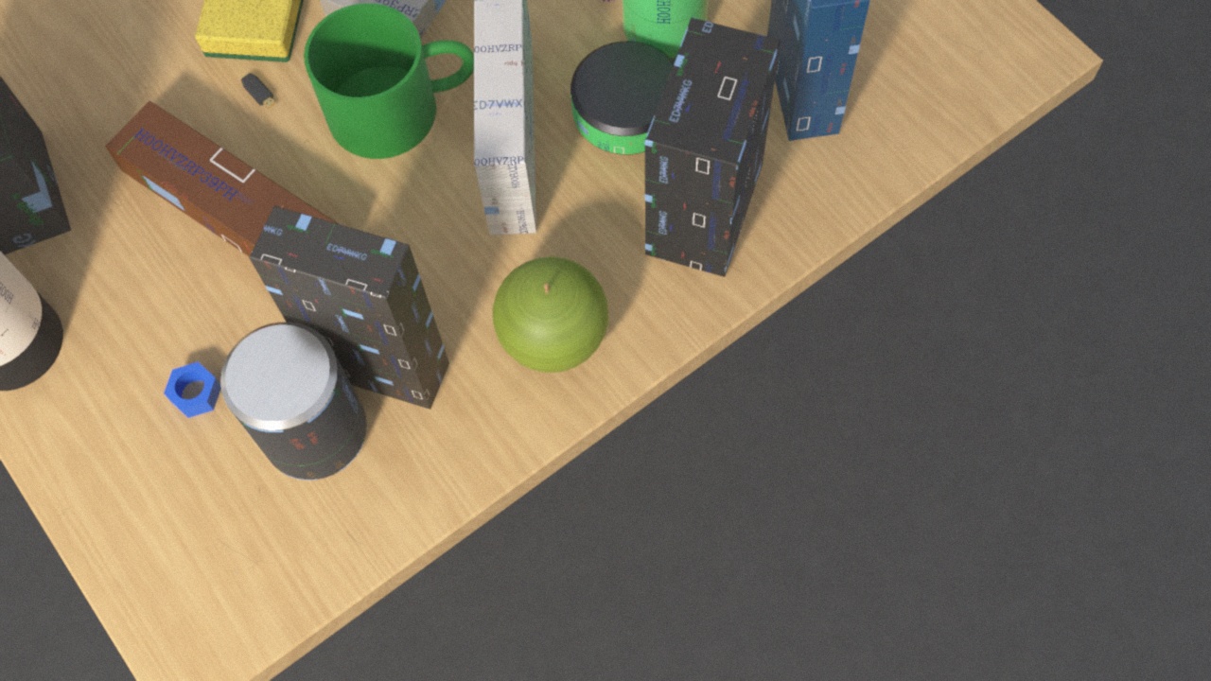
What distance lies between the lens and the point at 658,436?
1626 mm

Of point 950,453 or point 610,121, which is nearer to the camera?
point 610,121

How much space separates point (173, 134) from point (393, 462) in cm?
30.2

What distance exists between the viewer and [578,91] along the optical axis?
104.7 cm

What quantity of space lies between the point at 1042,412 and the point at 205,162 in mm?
1023

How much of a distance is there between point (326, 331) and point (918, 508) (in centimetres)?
88.5

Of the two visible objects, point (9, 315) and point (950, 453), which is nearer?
point (9, 315)

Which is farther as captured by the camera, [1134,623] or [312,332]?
[1134,623]

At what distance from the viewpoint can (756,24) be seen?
1.11 m

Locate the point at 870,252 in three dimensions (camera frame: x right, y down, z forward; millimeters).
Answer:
(326, -109, 1714)

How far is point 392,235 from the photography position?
1042mm

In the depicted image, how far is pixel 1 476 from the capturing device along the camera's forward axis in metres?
1.63

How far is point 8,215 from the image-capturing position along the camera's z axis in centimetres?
100.6

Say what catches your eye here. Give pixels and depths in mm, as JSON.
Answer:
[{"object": "box", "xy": [816, 61], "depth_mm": 972}, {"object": "can", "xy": [294, 400], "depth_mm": 872}]

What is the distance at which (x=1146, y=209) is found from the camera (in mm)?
1727

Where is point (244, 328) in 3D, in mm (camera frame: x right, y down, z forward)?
(-262, -9, 1015)

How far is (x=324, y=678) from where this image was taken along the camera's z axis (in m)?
1.52

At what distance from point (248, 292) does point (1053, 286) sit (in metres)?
1.04
